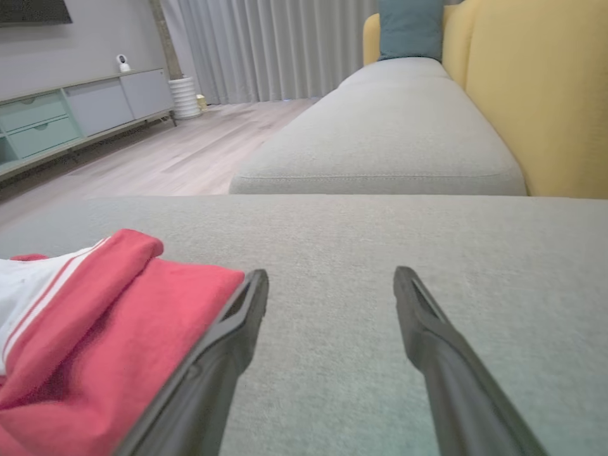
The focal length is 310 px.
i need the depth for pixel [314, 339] About 189 millimetres.
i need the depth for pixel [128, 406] About 144 millimetres.
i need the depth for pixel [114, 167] About 2113 millimetres.
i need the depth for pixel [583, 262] About 211 millimetres.
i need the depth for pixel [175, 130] About 2930 millimetres.
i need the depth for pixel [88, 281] About 203 millimetres.
